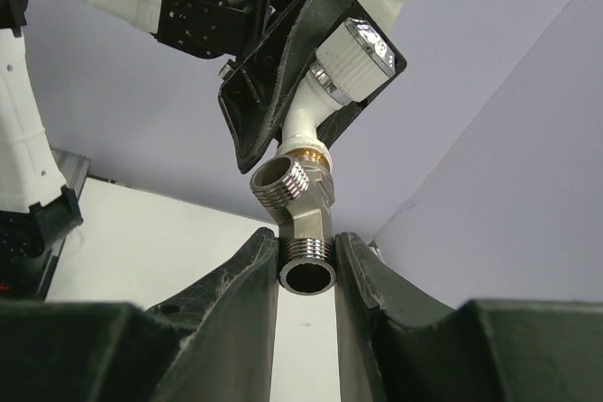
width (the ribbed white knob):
3.6 centimetres
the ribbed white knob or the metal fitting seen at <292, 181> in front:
the metal fitting
